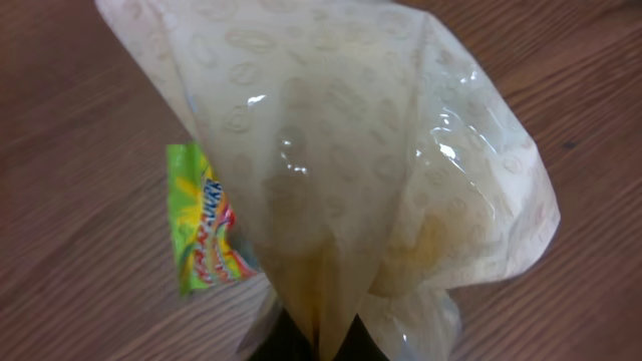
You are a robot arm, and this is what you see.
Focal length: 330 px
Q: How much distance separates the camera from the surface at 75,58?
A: 32.3cm
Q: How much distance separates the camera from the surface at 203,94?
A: 32.4cm
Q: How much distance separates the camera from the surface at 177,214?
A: 26.6cm
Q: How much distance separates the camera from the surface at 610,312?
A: 31.4cm
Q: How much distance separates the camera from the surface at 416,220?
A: 30.2cm
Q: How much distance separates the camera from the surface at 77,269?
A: 30.0cm
